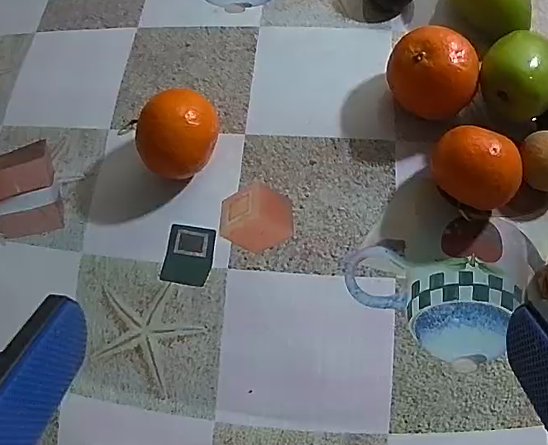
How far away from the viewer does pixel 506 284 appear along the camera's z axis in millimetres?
195

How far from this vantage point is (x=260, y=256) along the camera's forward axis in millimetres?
208

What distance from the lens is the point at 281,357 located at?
19.5cm

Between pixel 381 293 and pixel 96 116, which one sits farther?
pixel 96 116

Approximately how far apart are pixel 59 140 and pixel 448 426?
0.22 m

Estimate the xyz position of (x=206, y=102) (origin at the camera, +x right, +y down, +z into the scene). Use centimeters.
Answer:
(-2.8, -4.9, 20.4)

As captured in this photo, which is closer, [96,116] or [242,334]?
[242,334]

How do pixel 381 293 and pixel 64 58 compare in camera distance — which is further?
pixel 64 58

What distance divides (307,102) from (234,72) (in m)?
0.04

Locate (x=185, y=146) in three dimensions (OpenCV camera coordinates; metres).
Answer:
(-0.035, -0.030, 0.197)

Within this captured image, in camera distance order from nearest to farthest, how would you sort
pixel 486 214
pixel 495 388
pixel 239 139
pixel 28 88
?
1. pixel 495 388
2. pixel 486 214
3. pixel 239 139
4. pixel 28 88

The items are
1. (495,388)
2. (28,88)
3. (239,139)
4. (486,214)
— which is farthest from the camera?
(28,88)

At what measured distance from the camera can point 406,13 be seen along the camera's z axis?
240 mm

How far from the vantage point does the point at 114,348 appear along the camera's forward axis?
202 millimetres

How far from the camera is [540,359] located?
0.09 m

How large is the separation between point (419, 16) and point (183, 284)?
0.17 metres

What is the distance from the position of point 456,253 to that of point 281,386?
8.9 centimetres

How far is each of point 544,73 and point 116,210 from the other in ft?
0.64

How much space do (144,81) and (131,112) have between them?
1.8 centimetres

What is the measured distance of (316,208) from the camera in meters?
0.21

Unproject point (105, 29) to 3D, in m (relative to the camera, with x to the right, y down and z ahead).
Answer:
(-0.094, -0.104, 0.254)

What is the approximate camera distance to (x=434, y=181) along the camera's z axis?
0.21m

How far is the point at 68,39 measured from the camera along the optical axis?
255 mm
